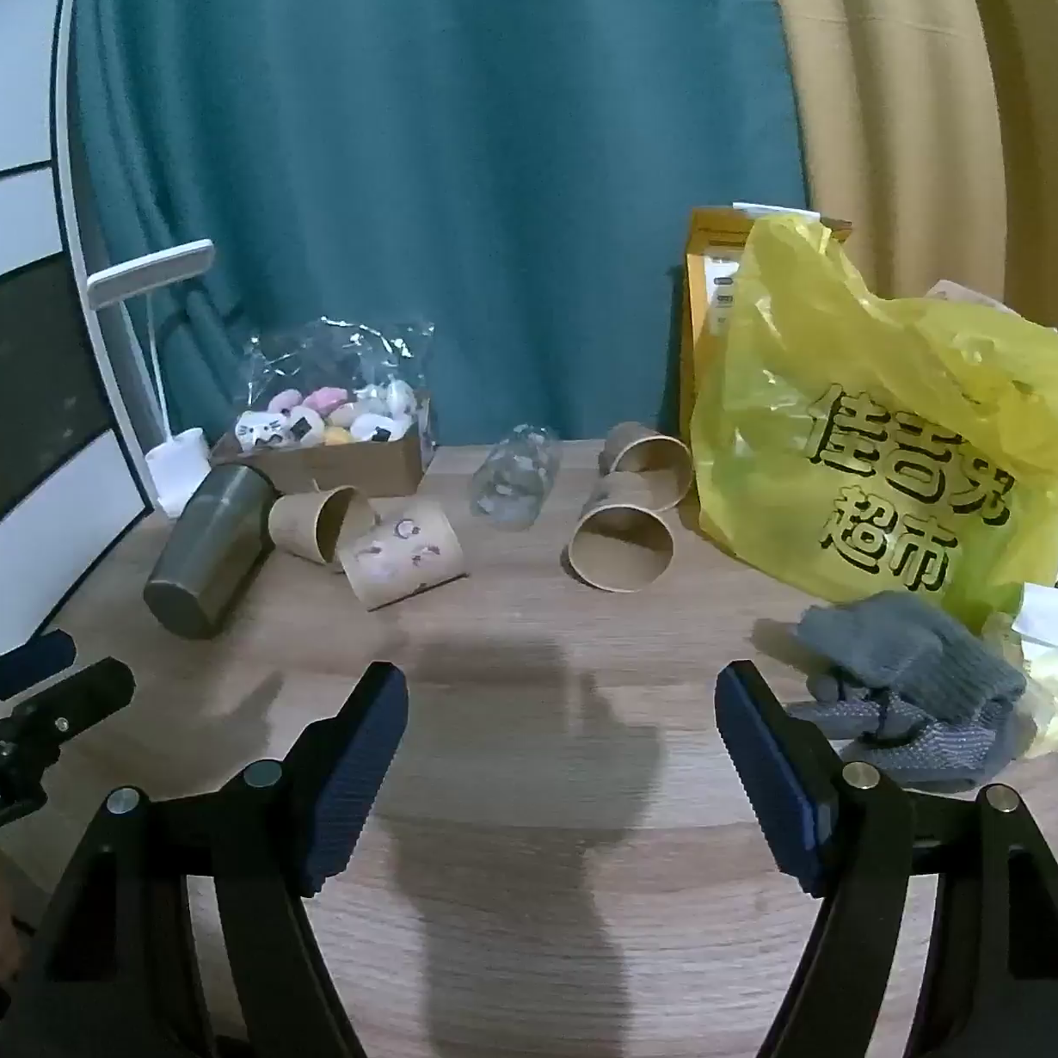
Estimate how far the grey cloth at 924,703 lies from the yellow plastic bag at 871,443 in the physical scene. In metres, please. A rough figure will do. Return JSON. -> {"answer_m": 0.19}
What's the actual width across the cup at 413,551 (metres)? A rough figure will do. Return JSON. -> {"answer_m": 0.06}
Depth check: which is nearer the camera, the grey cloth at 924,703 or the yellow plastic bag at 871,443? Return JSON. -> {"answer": "grey cloth"}
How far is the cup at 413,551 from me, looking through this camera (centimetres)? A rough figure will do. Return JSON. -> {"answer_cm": 37}
